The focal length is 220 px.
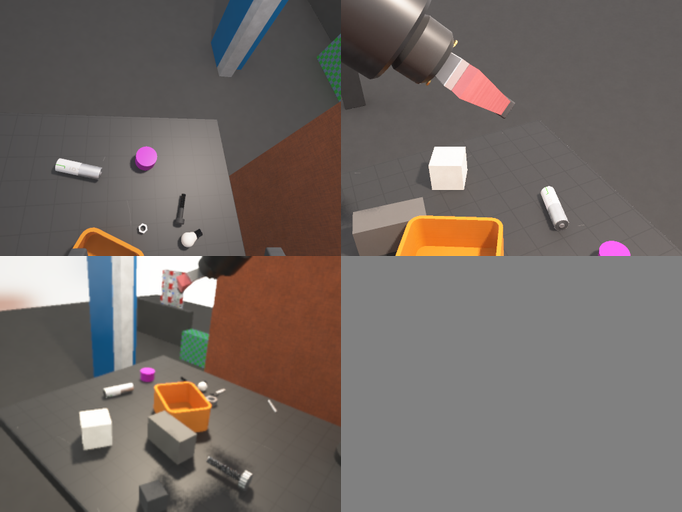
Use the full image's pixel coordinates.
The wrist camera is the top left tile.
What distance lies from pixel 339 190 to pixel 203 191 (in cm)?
32.9

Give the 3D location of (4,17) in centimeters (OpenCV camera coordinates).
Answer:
(-111.4, -74.2, 154.0)

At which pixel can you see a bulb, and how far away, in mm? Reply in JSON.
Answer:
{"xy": [190, 237], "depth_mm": 344}

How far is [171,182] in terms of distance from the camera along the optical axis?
403mm

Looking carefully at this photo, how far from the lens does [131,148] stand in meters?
0.418

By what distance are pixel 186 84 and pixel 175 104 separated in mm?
201

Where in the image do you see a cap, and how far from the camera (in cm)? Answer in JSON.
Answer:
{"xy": [146, 158], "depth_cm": 38.9}

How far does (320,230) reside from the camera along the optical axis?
0.529m

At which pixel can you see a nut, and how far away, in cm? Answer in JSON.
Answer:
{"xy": [146, 226], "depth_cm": 35.2}

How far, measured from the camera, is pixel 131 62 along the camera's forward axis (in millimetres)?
1581

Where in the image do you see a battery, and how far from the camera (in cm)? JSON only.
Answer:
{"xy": [78, 169], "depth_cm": 36.1}

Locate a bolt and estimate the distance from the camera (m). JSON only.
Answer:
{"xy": [180, 214], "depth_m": 0.368}

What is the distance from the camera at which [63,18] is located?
1651mm

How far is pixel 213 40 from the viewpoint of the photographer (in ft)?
5.932

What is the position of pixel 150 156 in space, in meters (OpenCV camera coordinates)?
(-0.034, 0.051, 0.393)

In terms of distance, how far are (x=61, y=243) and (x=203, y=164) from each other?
0.269 metres

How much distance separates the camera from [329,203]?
1.674 ft

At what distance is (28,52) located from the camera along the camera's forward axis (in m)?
1.445

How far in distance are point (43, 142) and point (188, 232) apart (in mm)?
293
